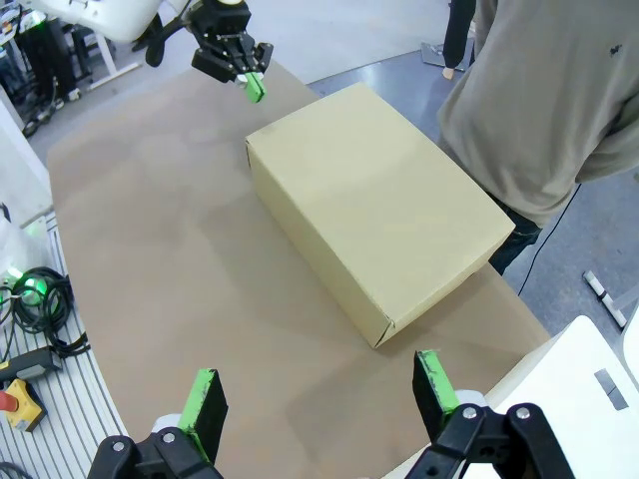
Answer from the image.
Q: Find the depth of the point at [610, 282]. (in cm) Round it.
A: 107
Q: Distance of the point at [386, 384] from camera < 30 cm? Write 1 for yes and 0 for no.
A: 0
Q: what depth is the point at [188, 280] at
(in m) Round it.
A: 0.54
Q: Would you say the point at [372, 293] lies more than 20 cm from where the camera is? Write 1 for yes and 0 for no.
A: 1
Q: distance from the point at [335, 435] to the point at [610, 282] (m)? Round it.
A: 1.31
